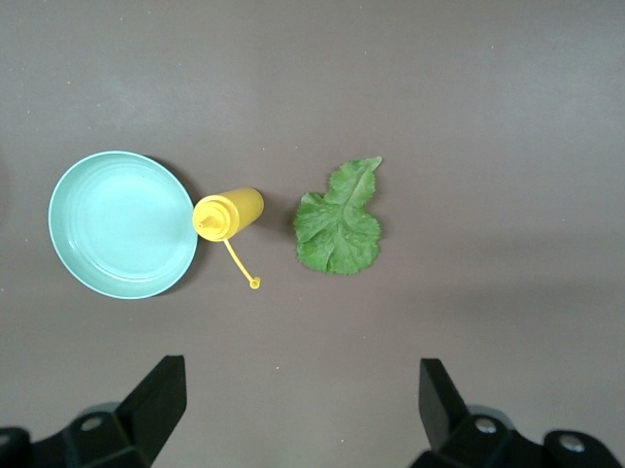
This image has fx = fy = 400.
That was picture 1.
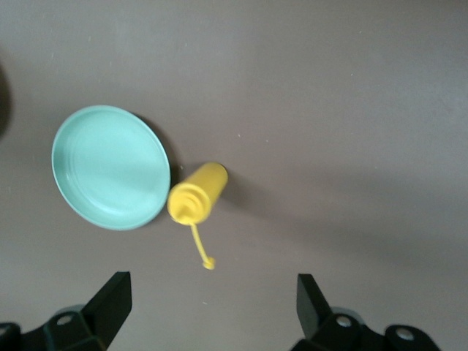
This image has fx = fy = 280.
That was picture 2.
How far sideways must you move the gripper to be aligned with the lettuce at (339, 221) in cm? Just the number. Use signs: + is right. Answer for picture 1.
2.4
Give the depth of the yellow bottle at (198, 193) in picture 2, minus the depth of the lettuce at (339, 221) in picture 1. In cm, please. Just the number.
-21.8
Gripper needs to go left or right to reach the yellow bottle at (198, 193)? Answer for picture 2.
left
